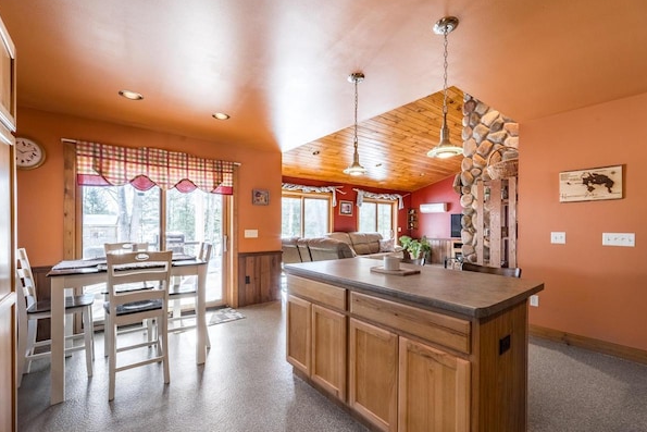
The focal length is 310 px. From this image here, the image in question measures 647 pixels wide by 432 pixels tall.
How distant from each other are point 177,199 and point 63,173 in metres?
1.16

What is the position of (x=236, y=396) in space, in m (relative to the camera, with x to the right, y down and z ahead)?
(-0.60, 1.25, 2.13)

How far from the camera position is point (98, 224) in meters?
3.44

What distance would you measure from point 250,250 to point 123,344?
1.90 m

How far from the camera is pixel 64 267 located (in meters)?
2.44

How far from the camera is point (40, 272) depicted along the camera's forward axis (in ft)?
10.0

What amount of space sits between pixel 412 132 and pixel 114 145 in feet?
15.6

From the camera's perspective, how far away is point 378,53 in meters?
2.10

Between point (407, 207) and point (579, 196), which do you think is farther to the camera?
point (407, 207)

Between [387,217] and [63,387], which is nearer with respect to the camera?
[63,387]

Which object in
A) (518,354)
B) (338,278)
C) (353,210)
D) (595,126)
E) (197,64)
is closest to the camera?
(518,354)

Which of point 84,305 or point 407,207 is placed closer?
point 84,305

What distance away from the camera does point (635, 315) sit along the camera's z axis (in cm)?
262

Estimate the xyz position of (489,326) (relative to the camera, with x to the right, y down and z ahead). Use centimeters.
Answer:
(70, 47, 129)

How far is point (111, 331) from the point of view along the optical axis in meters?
2.17

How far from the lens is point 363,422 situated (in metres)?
1.81

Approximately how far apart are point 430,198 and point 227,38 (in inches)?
343

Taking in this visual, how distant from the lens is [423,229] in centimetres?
990

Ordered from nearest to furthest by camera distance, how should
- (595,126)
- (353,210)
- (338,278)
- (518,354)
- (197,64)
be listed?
(518,354), (338,278), (197,64), (595,126), (353,210)

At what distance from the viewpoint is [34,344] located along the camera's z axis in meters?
2.41

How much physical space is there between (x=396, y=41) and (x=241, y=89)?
1368 mm

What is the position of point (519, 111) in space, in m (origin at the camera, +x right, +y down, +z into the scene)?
(1.91, -1.01, 3.01)

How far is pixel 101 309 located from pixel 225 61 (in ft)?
10.3
